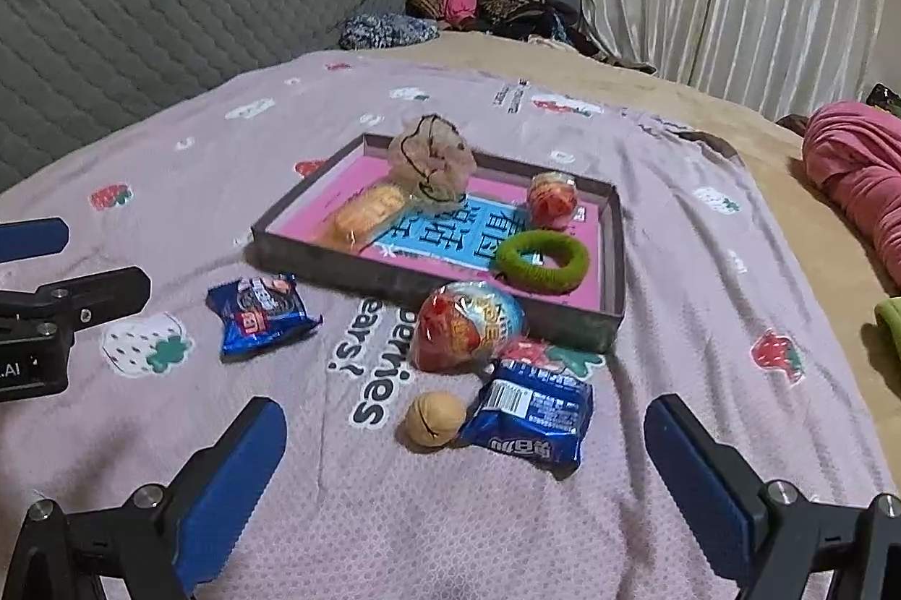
left or right: which way does the grey padded headboard near column 148, row 13 go to reach the tan ball?
A. right
B. left
A

To get to the tray near column 421, row 254, must the grey padded headboard near column 148, row 13 move right or left in the picture?
A. right
B. left
A

Would you say the tan ball is wider than 1 cm?
A. No
B. Yes
B

Would getting the tan ball to the grey padded headboard near column 148, row 13 involve moving it closer to the camera or farther from the camera?
A. farther
B. closer
A

Which direction on screen, down or up, brings the tan ball to the grey padded headboard near column 148, row 13?
A. down
B. up
B

in the photo, does the tan ball have to go down or up to get to the tray near column 421, row 254?
A. up
B. down
A

